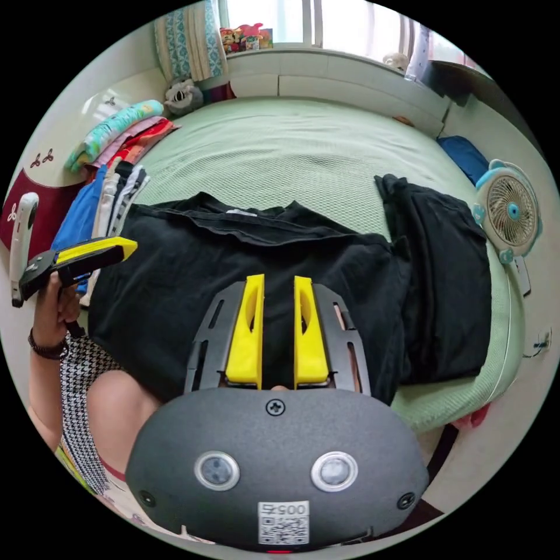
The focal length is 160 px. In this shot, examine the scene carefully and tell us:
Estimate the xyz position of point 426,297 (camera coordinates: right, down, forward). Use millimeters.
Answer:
(177, 18, 151)

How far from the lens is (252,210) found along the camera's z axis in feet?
0.822

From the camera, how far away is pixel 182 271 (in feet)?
0.694

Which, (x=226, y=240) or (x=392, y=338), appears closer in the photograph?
(x=392, y=338)

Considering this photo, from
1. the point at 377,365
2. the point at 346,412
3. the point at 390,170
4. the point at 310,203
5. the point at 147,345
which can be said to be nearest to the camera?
the point at 346,412

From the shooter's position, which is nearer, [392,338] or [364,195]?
[392,338]

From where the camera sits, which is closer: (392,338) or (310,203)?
(392,338)

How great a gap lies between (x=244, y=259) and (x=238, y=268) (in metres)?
0.015

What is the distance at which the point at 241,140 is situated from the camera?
0.366m

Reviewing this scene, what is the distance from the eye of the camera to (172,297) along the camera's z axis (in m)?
0.198

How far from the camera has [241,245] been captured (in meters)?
0.219

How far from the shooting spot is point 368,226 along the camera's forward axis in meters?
0.238

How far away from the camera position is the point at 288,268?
204 millimetres

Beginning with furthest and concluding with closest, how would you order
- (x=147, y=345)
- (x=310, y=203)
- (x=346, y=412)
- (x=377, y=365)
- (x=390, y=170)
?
1. (x=390, y=170)
2. (x=310, y=203)
3. (x=147, y=345)
4. (x=377, y=365)
5. (x=346, y=412)

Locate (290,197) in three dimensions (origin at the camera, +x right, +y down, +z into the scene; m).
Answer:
(0.016, -0.153, 0.268)

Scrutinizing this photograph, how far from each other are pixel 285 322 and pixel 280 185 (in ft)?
0.824

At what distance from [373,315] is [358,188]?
25.2cm

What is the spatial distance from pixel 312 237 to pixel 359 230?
0.282 ft

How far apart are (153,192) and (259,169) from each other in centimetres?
28.0

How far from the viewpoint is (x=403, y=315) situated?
0.561 ft

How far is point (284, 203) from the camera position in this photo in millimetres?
263

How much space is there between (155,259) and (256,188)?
0.731 feet

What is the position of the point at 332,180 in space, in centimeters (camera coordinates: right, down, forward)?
(10.5, -21.0, 28.6)
